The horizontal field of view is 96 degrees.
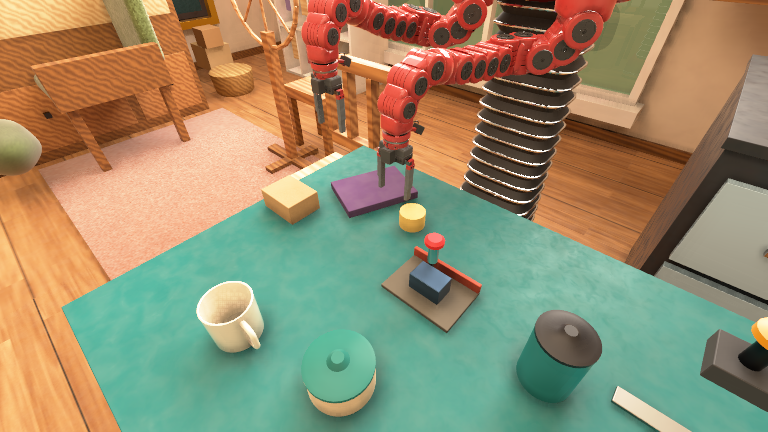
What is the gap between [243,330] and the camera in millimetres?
646

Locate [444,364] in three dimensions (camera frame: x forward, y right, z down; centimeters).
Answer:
(65.6, 11.4, 28.0)

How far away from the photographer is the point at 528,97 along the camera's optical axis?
1271mm

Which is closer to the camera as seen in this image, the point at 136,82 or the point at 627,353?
the point at 627,353

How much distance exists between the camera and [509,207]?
1529 mm

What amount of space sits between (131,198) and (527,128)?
247.3 centimetres

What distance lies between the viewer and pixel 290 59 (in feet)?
13.99

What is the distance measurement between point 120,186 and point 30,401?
4.930 ft

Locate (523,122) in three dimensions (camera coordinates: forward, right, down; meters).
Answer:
(1.338, 0.537, -0.360)

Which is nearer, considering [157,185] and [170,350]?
[170,350]

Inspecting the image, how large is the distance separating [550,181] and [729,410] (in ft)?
6.76

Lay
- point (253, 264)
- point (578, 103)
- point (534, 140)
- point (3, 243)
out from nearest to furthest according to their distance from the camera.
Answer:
point (253, 264) → point (534, 140) → point (3, 243) → point (578, 103)

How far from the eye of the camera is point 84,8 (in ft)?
8.25

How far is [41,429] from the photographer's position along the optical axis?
1291 millimetres

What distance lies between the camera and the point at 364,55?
11.736 feet

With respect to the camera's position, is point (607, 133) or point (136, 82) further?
point (607, 133)

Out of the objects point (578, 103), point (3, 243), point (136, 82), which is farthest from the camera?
point (578, 103)

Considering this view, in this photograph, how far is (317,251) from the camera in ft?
2.90

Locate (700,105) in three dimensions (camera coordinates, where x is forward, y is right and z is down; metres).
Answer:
(2.423, 2.205, -0.770)

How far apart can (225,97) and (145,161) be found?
4.347 ft

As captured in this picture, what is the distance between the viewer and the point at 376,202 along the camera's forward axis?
993mm

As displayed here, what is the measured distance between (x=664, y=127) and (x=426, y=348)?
295.6 centimetres

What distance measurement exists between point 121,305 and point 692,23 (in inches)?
130.17
